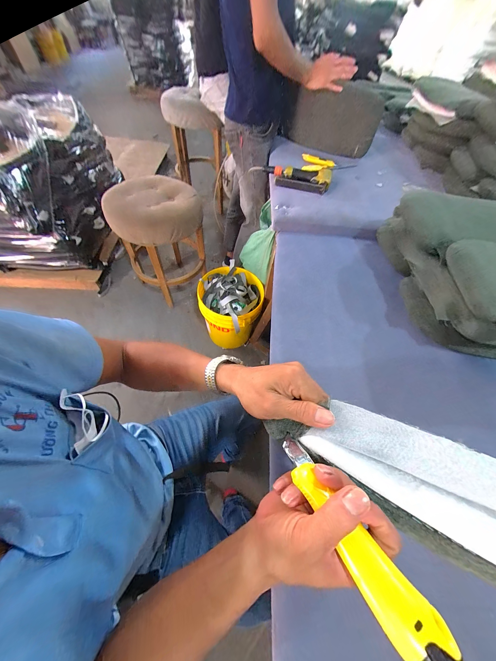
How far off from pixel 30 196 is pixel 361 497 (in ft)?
5.761

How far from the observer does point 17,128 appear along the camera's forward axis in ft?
3.926

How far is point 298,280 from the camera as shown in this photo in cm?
58.0

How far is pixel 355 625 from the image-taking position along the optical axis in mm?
276

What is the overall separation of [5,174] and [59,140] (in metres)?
0.486

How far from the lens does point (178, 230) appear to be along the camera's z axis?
104.5cm

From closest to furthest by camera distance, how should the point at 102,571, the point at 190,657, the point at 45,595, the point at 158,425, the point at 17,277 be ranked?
the point at 45,595 → the point at 190,657 → the point at 102,571 → the point at 158,425 → the point at 17,277

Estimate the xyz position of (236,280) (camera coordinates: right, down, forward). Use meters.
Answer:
(-0.057, -0.250, 1.078)

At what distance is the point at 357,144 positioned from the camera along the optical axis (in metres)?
0.895

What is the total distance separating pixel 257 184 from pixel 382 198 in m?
0.508

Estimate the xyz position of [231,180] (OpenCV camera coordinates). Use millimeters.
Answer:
(-136, -1217, 1740)

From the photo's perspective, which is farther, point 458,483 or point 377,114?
point 377,114

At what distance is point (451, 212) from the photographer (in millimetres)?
480

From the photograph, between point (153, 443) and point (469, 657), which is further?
point (153, 443)

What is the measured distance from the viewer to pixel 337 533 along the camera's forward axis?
6.31 inches

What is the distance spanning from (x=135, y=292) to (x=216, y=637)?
5.425 feet

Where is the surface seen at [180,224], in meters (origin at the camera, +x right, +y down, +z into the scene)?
(-0.325, -0.509, 1.029)

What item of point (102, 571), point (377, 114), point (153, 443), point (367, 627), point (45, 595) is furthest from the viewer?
point (377, 114)

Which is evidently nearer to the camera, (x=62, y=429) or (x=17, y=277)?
(x=62, y=429)

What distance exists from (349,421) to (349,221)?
0.717 meters

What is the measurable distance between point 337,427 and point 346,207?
0.791m

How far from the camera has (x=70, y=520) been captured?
201 mm

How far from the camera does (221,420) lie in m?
0.625
